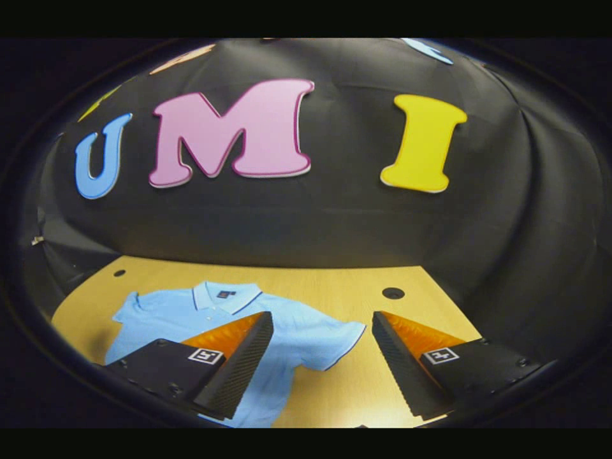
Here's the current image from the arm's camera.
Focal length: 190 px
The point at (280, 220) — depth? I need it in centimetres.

The depth is 46.1 centimetres.

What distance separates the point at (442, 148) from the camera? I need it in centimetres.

Close to 30.3 centimetres.

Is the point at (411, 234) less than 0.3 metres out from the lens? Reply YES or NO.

NO

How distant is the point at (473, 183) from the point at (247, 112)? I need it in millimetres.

Approximately 567 millimetres.

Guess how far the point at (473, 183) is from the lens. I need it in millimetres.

It's roughly 337 millimetres from the lens.

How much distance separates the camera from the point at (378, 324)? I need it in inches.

About 4.7 inches from the camera.

